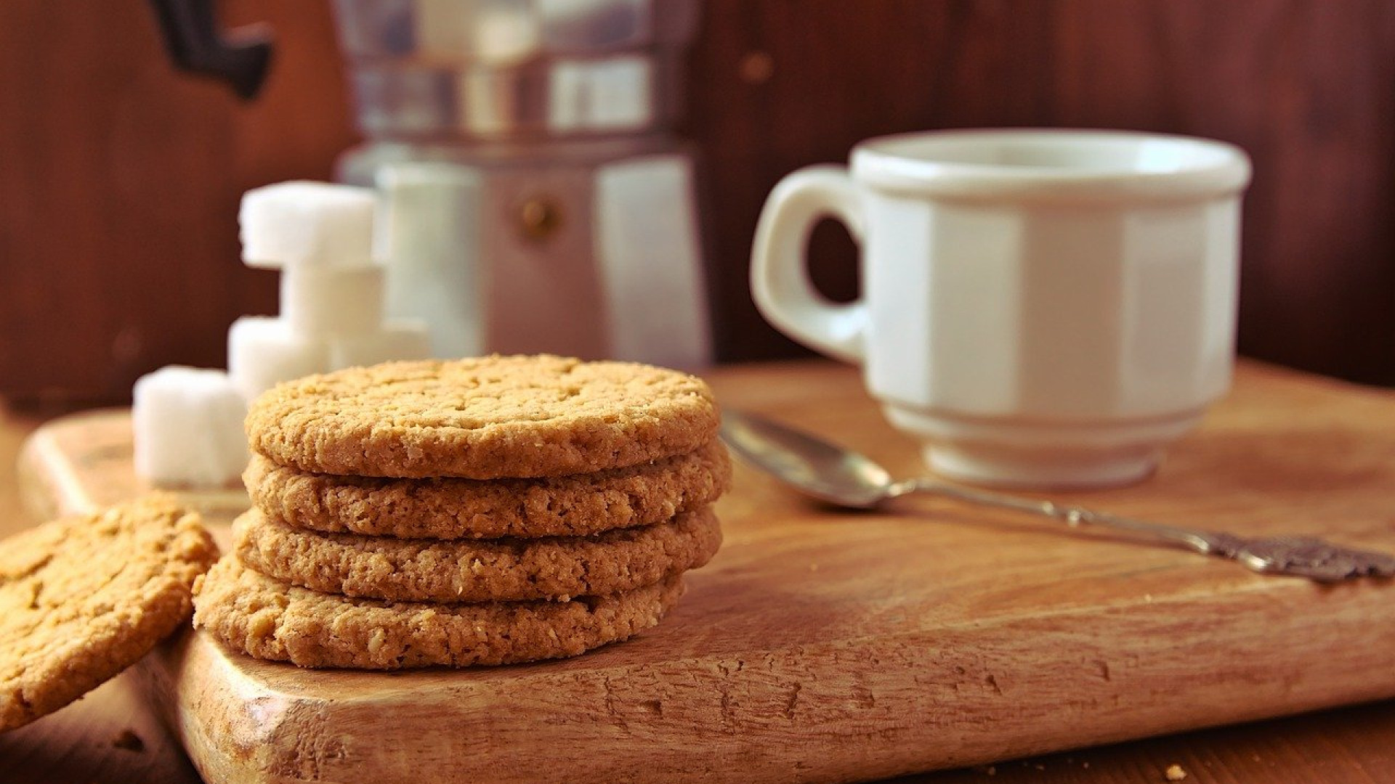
1. Please identify which of the round oat cookie at x=490, y=499 and the white ceramic mug at x=1023, y=293 is nearest the camera.
the round oat cookie
2. Give me the range from the camera to the sugar cube at x=307, y=225. Answer in cm.
43.8 cm
3. What's the camera's distance to the spoon handle at x=1069, y=515 in cm?
42.1 cm
4. Need the farther of the point at x=631, y=604 and the point at x=597, y=234 from the camera.
the point at x=597, y=234
5. Between the point at x=639, y=227 and the point at x=1236, y=624, which is nearer the lens?
the point at x=1236, y=624
6. In three-dimensional space, how far apart are the white ceramic mug at x=1023, y=293 and the spoon handle at x=1069, y=515 in cm?
4.5 cm
